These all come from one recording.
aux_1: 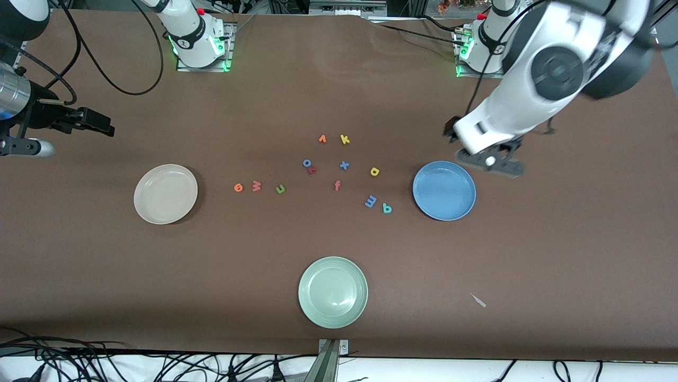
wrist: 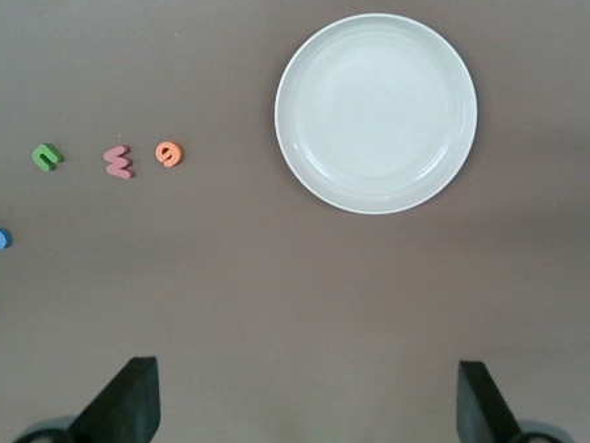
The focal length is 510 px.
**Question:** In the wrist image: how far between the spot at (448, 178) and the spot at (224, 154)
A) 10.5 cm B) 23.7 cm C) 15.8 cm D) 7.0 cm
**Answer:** B) 23.7 cm

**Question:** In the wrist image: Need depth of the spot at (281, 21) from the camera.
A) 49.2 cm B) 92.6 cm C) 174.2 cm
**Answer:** A) 49.2 cm

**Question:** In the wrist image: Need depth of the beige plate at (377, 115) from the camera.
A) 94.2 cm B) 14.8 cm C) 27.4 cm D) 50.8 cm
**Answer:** D) 50.8 cm

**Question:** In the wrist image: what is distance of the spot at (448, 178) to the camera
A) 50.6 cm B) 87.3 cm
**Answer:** A) 50.6 cm

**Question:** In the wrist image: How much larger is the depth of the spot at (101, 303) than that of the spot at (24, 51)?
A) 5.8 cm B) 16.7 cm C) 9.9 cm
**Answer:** C) 9.9 cm

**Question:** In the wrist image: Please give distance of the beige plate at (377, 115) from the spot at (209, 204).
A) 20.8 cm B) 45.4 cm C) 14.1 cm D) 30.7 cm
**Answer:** A) 20.8 cm

